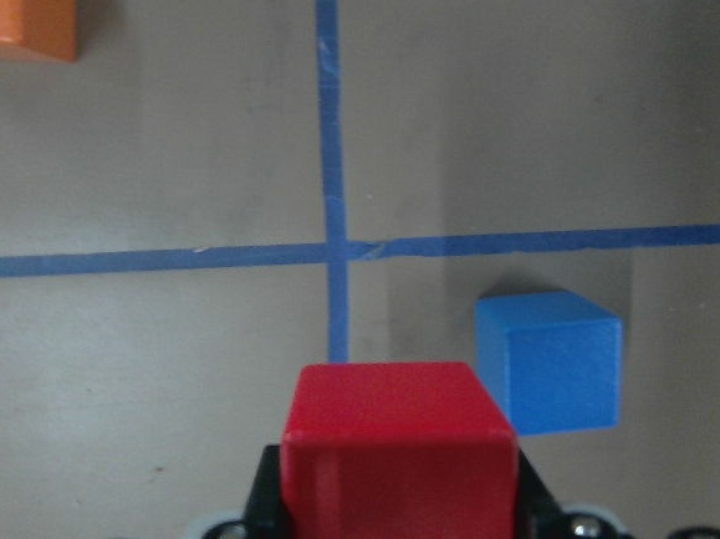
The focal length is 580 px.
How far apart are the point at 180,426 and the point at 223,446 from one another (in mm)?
23

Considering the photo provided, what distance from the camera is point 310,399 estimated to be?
140mm

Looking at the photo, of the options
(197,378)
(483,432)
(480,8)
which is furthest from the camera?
(197,378)

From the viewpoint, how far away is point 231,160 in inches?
10.42

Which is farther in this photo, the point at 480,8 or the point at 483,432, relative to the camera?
the point at 480,8

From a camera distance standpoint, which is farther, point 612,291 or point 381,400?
point 612,291

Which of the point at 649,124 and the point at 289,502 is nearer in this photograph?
the point at 289,502

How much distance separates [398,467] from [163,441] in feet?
0.666

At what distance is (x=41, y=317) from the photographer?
0.901 feet

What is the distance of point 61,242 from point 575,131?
0.245 metres

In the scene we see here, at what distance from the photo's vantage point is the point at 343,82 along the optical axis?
0.855 feet

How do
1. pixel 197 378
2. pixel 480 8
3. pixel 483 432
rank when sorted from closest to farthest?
pixel 483 432 → pixel 480 8 → pixel 197 378

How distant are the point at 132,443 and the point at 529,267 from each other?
216 millimetres

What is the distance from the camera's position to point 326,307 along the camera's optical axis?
0.920 ft

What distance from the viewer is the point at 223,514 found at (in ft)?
0.982

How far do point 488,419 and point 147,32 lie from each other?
0.221m

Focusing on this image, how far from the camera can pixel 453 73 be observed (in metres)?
0.262

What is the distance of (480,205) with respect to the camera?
0.275 m

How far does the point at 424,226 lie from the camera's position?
275mm

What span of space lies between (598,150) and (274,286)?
16.5 centimetres

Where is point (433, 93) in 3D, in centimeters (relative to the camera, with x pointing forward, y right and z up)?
(26.3, 3.3, 8.0)

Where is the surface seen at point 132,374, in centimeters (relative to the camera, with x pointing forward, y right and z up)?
(28.2, -11.2, -5.2)

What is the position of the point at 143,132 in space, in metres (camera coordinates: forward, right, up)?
(0.260, -0.098, 0.062)
